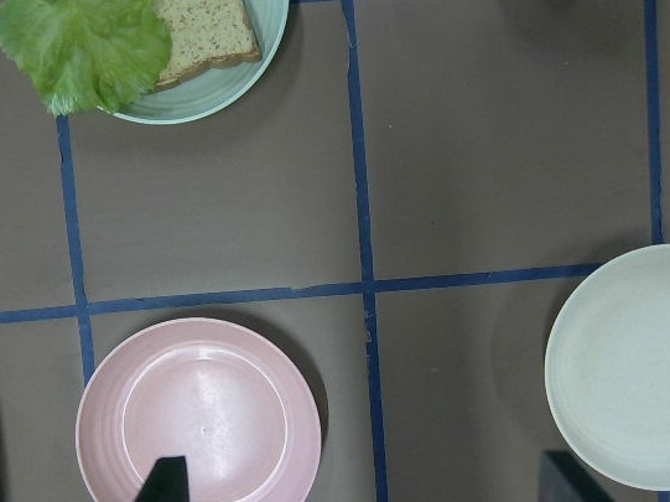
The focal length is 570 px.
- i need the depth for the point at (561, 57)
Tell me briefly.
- Around 48.1cm.
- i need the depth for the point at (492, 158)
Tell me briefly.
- Around 48.5cm.
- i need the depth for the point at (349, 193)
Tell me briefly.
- Around 48.4cm.
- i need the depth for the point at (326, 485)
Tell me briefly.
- Around 49.8cm.
